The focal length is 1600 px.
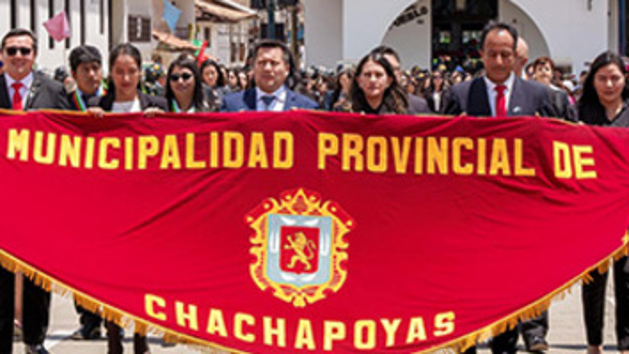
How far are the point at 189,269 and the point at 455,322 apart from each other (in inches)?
64.9

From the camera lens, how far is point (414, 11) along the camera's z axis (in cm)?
3743

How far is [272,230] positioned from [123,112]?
1.37 metres

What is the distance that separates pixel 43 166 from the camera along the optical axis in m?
10.0

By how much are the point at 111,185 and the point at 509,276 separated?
253 centimetres

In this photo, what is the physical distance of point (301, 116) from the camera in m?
9.82

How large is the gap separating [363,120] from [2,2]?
1220 inches

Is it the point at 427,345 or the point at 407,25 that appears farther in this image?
the point at 407,25

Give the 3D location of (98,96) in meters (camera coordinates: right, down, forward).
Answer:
(-1.62, -0.60, 11.97)

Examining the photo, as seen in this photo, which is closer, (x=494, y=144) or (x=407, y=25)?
(x=494, y=144)

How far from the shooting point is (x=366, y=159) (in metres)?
9.81

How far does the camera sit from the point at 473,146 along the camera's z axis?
982 cm

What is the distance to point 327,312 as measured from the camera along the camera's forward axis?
9.62 meters

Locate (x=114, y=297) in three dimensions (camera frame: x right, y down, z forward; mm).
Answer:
(-1222, 739, 9766)

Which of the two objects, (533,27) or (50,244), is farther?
(533,27)

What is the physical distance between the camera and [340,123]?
9.83 m

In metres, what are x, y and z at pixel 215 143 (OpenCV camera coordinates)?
(-0.61, -0.21, 9.94)

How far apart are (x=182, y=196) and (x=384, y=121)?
1.34m

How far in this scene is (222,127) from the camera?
993cm

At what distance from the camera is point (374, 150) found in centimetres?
982

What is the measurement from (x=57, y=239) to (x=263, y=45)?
6.35ft
